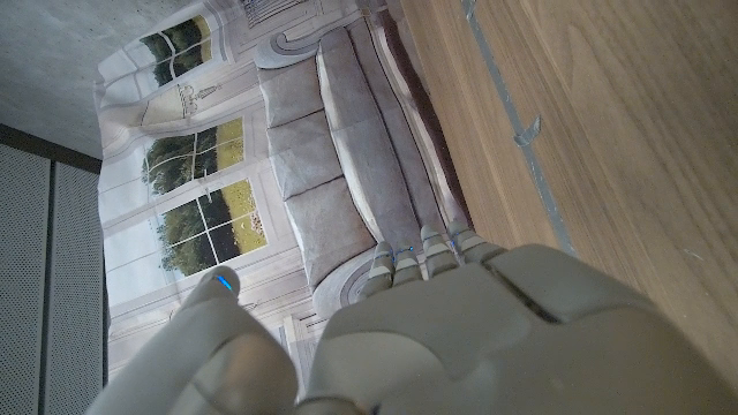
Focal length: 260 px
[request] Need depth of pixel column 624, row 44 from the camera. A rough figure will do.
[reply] 15 cm
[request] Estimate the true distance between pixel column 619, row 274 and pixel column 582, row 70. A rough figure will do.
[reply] 14 cm
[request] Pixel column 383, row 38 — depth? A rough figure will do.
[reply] 63 cm
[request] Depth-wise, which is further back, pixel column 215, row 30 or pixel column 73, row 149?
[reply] Pixel column 73, row 149
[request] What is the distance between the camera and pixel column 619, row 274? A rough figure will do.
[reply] 19 cm
